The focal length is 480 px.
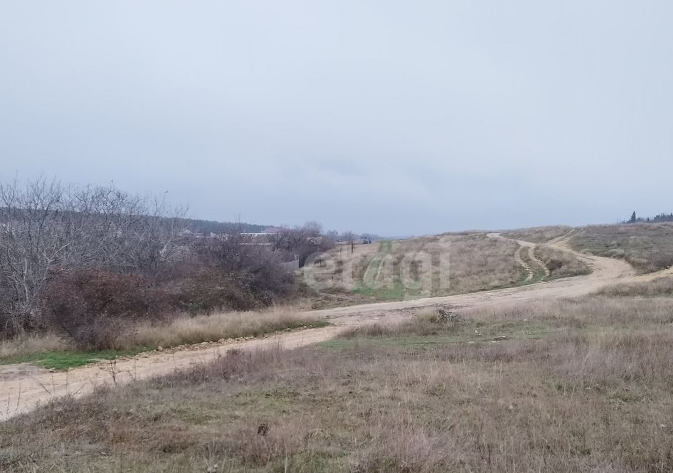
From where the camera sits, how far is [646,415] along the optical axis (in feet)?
19.8

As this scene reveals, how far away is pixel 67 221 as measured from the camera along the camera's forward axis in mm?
27821

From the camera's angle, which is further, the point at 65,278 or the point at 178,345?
the point at 65,278

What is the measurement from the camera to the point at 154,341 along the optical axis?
1582 cm

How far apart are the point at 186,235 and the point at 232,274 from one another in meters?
12.1

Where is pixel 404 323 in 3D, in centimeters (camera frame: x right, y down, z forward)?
(247, 315, 1688)

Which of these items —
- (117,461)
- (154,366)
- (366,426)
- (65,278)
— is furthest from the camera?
(65,278)

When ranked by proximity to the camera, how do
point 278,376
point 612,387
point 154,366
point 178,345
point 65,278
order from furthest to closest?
point 65,278 → point 178,345 → point 154,366 → point 278,376 → point 612,387

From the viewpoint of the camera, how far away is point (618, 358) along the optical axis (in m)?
8.98

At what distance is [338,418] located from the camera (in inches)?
257

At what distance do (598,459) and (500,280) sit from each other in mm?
31059

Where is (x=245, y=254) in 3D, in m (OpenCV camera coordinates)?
(-5.59, 1.15, 30.47)

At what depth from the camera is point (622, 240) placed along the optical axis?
1895 inches

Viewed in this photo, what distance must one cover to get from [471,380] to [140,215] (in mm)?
31042

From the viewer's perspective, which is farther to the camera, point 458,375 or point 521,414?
point 458,375

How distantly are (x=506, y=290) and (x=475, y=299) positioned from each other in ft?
15.1

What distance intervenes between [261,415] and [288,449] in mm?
1911

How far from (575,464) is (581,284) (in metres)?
27.9

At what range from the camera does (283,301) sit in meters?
28.3

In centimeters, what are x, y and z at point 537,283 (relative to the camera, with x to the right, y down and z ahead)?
(1386, 326, 3164)

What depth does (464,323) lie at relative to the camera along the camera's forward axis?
16.5 metres

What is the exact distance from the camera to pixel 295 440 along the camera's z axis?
17.8 ft

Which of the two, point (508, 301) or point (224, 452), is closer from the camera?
point (224, 452)
